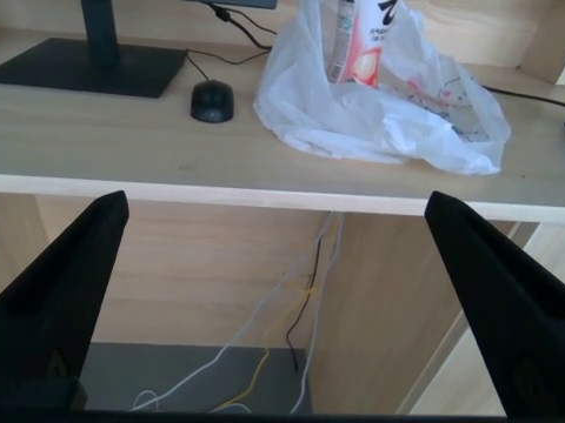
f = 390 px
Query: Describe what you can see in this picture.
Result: Two black gripper fingers are open in front of a light wooden desk with a black monitor stand, a black mouse and a white plastic bag with a can in it, while white, yellow and black cables hang down below the desktop.
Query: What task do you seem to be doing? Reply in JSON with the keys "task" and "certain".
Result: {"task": "possibly approaching the desk to pick up something on it", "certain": false}
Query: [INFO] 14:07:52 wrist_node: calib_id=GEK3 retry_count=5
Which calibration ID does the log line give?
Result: GEK3
Query: Ranking the point at x=112, y=116 and the shopping bag at x=394, y=112 by distance from the camera, which comes out farther?
Result: the point at x=112, y=116
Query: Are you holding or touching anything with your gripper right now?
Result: No, my gripper is open with nothing between its fingers.
Query: How far from the camera would you say the point at x=406, y=54 is in centimetres?
Result: 57.0 cm
Query: Find the distance between the point at x=477, y=314 and the camera. Report lengths in centimetres.
Result: 10.8 cm
